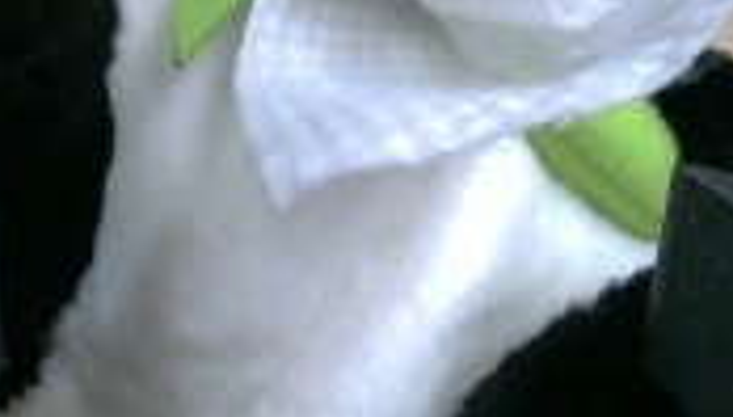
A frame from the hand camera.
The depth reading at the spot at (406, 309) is 12.2 centimeters.
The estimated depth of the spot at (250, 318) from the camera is 11.7 centimeters.
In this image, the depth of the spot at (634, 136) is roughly 12.3 centimeters.
